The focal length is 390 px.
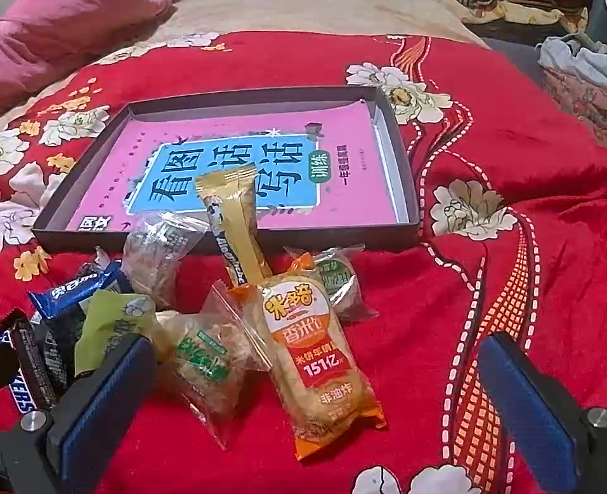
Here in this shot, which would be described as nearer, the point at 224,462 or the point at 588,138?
the point at 224,462

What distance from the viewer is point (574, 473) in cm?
5.2

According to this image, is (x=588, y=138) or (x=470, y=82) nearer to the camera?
(x=588, y=138)

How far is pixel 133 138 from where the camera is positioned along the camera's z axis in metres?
0.399

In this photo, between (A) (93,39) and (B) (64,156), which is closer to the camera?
(B) (64,156)

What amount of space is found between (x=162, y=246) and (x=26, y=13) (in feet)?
2.617

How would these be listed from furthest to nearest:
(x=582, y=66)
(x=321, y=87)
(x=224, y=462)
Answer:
(x=582, y=66)
(x=321, y=87)
(x=224, y=462)

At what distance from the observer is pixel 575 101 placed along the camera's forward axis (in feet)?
3.601

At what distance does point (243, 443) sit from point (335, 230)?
0.139 meters

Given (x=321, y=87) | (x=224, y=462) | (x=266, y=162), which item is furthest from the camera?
(x=321, y=87)

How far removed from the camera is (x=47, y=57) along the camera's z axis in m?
0.648

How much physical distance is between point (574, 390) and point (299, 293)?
0.178 meters

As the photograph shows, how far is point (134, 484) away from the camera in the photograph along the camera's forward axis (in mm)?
166

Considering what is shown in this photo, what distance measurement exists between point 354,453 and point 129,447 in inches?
4.81

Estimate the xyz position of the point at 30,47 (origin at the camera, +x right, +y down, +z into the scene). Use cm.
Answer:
(-59.3, -41.1, 59.8)

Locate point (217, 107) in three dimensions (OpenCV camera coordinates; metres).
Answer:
(-0.100, -0.159, 0.421)

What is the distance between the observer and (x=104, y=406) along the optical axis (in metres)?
0.082

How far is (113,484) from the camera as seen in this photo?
16.5 cm

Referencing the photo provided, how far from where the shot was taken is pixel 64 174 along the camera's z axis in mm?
339

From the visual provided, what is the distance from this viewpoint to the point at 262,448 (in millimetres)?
184

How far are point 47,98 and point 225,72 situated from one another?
32.4 centimetres

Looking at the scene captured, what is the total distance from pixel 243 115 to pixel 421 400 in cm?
34.9

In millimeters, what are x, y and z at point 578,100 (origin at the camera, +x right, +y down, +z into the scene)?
(997, -520, 1083)
